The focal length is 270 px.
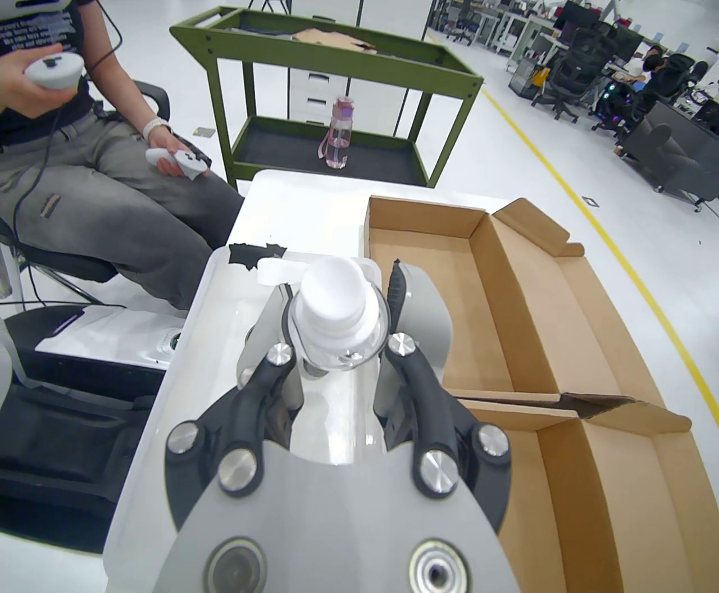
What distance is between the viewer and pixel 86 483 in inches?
17.98

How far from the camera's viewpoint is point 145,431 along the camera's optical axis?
7.78 inches

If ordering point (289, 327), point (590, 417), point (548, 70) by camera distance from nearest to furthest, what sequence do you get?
1. point (289, 327)
2. point (590, 417)
3. point (548, 70)

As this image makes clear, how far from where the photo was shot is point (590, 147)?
104.95 inches

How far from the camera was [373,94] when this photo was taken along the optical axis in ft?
5.54

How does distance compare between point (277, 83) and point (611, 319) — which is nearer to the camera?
point (611, 319)

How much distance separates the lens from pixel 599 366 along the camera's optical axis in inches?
14.69

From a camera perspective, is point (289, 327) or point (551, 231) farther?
point (551, 231)

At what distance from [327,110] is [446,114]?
4.552 ft

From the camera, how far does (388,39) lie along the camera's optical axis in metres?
0.79

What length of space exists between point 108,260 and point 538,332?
0.76m

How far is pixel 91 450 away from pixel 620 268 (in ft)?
7.95

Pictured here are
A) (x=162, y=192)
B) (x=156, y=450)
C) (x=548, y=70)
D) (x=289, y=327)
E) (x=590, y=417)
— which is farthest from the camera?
(x=548, y=70)

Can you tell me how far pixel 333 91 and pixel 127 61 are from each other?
216.3 centimetres

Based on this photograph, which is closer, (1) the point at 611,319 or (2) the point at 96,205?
(1) the point at 611,319

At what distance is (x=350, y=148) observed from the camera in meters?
1.02

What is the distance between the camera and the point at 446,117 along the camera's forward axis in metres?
2.45

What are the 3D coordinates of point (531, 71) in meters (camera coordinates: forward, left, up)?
(3.005, -2.170, 2.574)

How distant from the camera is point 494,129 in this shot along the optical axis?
246.0cm

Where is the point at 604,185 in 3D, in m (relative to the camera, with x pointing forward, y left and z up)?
(2.186, -2.213, 0.875)

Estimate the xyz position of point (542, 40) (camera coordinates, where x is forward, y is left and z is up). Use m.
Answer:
(2.862, -2.256, 2.882)

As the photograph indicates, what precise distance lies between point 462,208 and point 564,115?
4190mm

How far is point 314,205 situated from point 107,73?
1.926ft
